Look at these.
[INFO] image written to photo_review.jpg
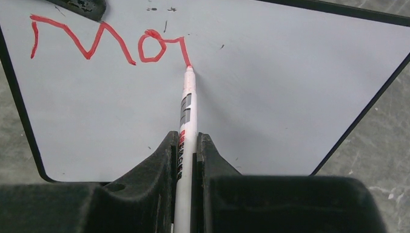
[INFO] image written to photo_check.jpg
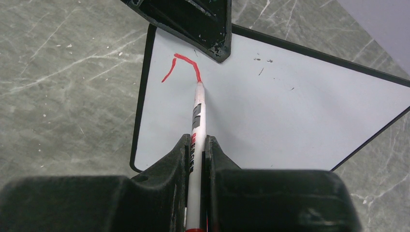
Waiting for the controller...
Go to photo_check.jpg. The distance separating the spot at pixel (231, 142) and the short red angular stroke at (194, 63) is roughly 11.8 centimeters.
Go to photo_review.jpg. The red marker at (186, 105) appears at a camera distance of 15.5 centimeters.
